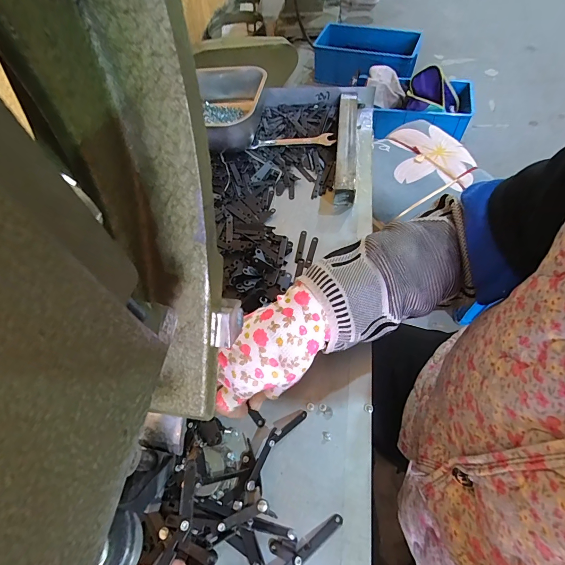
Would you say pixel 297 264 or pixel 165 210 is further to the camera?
pixel 297 264

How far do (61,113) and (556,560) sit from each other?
0.31 meters

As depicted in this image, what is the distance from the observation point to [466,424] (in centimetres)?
26.8

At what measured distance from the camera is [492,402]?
24.0 cm

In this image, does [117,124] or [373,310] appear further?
[373,310]

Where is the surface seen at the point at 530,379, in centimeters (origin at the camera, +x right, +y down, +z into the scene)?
(16.0, 6.2, 21.5)

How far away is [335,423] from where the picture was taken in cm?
33.2

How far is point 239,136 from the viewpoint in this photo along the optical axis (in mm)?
505

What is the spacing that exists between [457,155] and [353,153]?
0.56m

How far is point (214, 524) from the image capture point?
0.925 feet

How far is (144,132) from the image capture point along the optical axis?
13.0 centimetres

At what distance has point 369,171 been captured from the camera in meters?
0.53

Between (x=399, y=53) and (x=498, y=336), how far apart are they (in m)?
2.11

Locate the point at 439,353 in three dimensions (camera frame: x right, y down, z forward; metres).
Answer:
(0.223, 0.100, 0.473)

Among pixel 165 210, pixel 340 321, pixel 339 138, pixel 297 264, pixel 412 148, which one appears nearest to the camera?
pixel 165 210

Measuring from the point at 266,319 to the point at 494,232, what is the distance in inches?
8.19

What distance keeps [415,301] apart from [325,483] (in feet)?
0.62

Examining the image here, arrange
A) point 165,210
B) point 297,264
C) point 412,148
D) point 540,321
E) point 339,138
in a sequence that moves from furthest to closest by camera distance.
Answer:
point 412,148
point 339,138
point 297,264
point 540,321
point 165,210

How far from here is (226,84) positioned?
1.995 feet

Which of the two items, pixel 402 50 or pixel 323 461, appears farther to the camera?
pixel 402 50

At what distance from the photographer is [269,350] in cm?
28.4

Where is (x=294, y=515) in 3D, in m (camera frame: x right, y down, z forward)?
(0.010, 0.206, 0.295)
